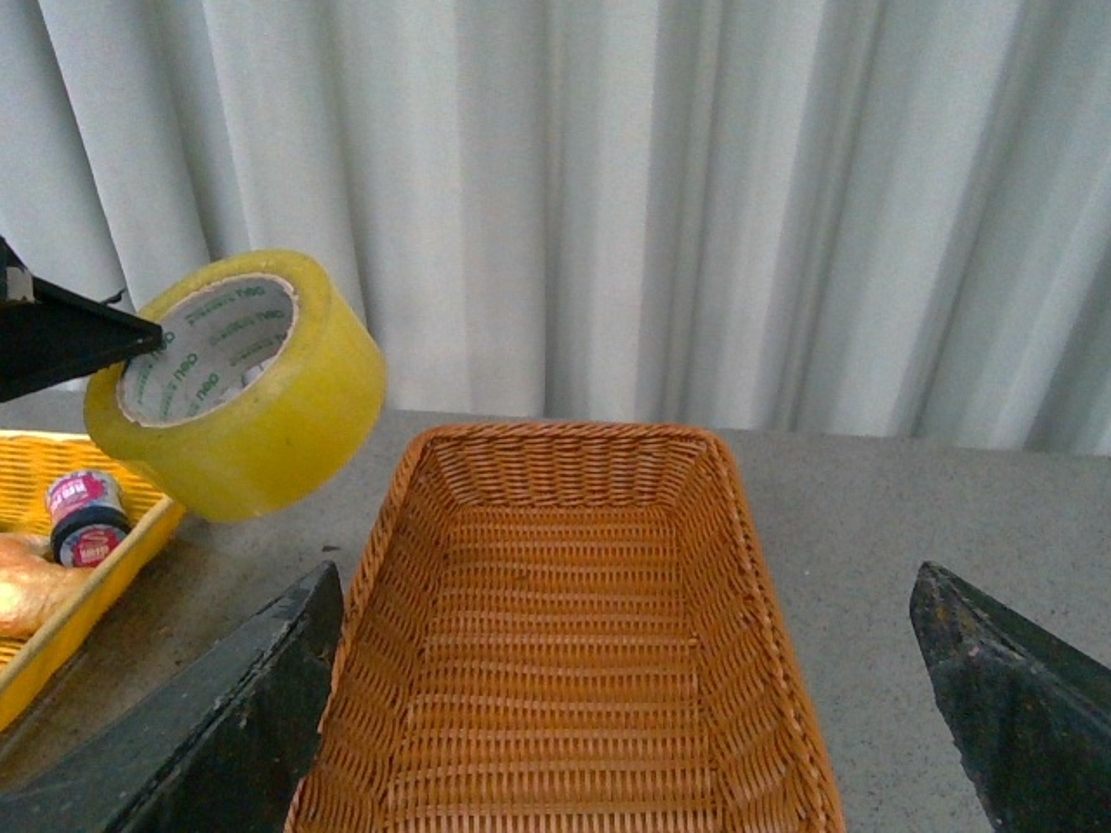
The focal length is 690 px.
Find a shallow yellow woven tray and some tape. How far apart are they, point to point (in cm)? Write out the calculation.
Shallow yellow woven tray: pixel (32, 459), depth ≈ 55.9 cm
Tape: pixel (256, 400), depth ≈ 24.4 cm
Offset across the image ≈ 32.4 cm
Depth offset = 55.9 - 24.4 = 31.5 cm
Distance = √(offset across the image² + depth offset²) = √(32.4² + 31.5²) = 45.2 cm
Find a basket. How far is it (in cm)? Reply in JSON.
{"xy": [565, 658], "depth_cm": 42.8}
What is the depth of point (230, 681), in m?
0.073
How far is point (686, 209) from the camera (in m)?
0.612
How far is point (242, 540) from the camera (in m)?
0.540
